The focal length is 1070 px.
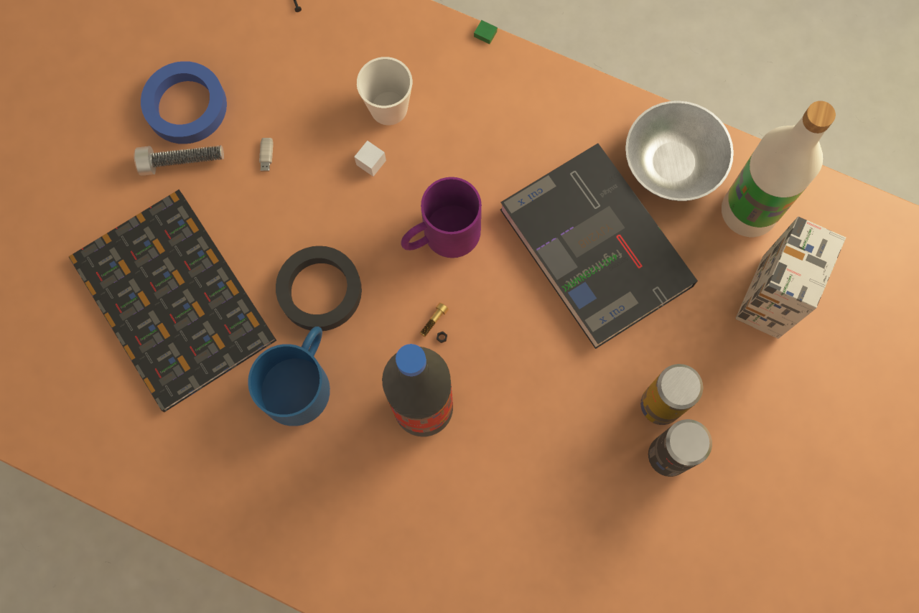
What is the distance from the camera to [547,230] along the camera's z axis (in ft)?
4.571

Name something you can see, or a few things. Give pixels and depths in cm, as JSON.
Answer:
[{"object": "mug", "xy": [291, 382], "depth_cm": 137.1}, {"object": "bowl", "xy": [679, 151], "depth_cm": 144.6}]

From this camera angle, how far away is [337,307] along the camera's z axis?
4.511ft

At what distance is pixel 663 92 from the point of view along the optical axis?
235.0 cm

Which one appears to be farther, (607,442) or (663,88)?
(663,88)

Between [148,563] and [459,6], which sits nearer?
[148,563]

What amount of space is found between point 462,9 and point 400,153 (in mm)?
1062

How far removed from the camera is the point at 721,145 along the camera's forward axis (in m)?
1.423

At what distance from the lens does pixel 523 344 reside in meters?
1.385

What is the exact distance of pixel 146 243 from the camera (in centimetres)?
141.0

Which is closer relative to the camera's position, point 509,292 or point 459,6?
point 509,292

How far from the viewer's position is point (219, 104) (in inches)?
57.04

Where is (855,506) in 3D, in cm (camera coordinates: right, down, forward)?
(49.2, 24.8, 132.9)

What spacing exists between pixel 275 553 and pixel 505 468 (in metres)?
0.303

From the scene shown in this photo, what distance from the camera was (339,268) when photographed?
1408mm

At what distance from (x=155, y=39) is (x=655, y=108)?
0.701 metres

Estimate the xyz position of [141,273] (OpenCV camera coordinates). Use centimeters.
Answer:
(-41.6, -4.4, 140.0)

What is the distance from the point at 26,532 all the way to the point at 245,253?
41.20 inches
